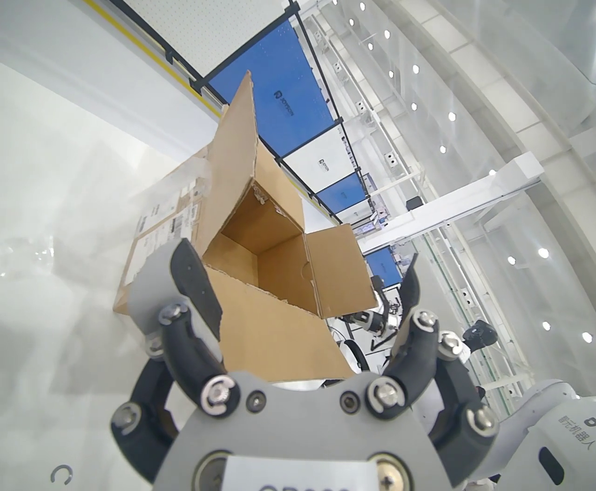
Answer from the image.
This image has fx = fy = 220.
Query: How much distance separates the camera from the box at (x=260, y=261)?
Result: Roughly 0.61 m
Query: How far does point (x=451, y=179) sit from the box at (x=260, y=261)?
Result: Roughly 6.49 m
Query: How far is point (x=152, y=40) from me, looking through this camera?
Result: Roughly 1.76 m
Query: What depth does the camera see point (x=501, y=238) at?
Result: Roughly 5.36 m
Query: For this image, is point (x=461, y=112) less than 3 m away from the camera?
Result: Nope
